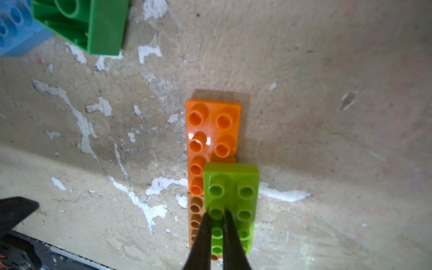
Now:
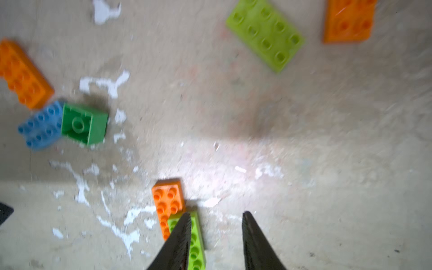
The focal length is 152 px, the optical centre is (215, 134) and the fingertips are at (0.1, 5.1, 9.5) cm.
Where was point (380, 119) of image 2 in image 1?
out of view
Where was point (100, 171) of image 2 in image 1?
[113, 111]
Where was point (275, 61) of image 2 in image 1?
out of view
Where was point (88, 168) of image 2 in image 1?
[94, 103]
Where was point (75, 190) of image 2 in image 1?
[76, 133]
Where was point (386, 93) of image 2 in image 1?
out of view
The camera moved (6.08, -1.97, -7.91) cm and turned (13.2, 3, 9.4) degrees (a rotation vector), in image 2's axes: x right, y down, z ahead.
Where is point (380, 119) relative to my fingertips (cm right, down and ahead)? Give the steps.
In image 1: out of view, so can't triangulate
Estimated depth ~ 14.2 cm
Right of the camera = (x - centre x) * depth / focal length = (380 - 215) * 14.2 / 152 = 15.4 cm
Down from the camera = (y - centre y) * depth / focal length = (119 - 134) * 14.2 / 152 = -1.4 cm
Offset = (right, down, depth) - fingertips = (15.4, -1.4, 14.2) - (0.1, 5.1, 9.5) = (15.3, -6.5, 4.7) cm
Between the fingers? no
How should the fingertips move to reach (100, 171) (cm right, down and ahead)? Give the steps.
In image 1: (113, 111)
Lens distortion: small
Corrected for the turn = (113, 111) rotated by (-13.2, -3, -9.4) degrees = (101, 164)
Shift in y = 164 - 171 = -7 px, too small to triangulate
Estimated depth ~ 18.6 cm
Right of the camera ~ -14.1 cm
Down from the camera ~ 4.2 cm
Offset = (right, down, depth) - fingertips = (-14.1, 4.2, 18.6) - (0.1, 5.1, 9.5) = (-14.2, -0.9, 9.1) cm
Between the fingers? no
